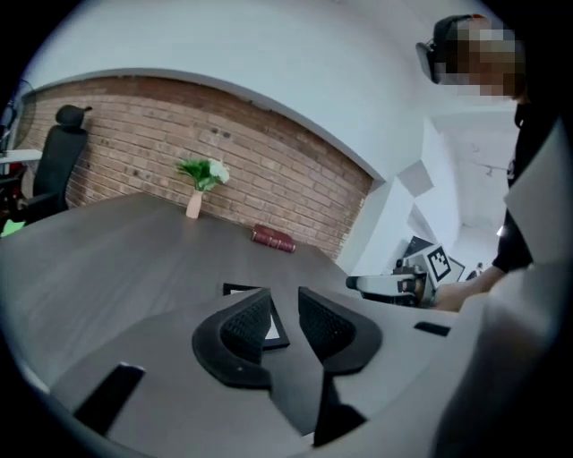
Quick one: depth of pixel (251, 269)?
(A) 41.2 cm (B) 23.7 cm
A

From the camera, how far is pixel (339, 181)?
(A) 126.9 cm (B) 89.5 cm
B

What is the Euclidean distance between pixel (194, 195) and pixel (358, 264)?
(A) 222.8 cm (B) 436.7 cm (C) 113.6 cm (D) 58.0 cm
C

